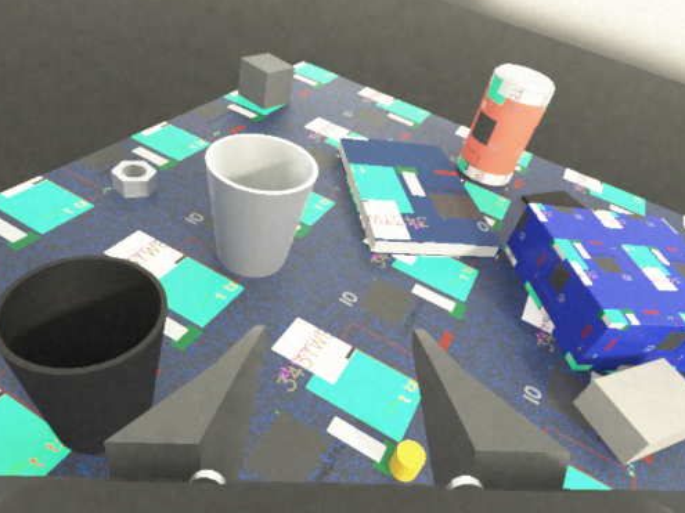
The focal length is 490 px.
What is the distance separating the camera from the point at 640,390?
1.129 feet

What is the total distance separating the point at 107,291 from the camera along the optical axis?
0.26 meters

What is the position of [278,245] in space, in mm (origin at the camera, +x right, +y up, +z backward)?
(-48, 8, -369)

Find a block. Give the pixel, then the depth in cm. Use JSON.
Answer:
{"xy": [638, 409], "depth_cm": 33.0}

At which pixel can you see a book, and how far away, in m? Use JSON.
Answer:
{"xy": [414, 201], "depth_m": 0.492}

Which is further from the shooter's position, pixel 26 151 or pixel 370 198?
pixel 26 151

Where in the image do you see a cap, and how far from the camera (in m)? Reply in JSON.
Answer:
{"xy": [407, 461], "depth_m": 0.280}

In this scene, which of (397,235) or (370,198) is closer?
(397,235)

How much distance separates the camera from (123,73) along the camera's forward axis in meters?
2.02

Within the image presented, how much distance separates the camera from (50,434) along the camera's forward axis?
10.44 inches

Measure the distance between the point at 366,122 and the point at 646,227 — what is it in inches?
13.56

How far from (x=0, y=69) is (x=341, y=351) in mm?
2109

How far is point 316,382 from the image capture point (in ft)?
1.07

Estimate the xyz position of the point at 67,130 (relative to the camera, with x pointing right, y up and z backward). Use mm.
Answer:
(-915, 418, -1630)

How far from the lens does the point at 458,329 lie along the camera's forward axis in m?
0.39

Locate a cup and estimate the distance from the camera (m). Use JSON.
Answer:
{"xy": [258, 215], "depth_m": 0.336}

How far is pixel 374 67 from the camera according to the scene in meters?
2.71

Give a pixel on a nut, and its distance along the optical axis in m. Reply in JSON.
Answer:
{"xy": [130, 184], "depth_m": 0.420}

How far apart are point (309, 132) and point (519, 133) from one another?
23.8 centimetres

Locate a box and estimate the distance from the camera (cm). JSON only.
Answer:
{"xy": [608, 285], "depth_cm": 38.2}

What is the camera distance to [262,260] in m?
0.37

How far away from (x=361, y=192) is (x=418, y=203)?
5.8 centimetres

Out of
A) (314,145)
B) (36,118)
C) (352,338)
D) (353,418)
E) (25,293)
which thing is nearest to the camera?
(25,293)
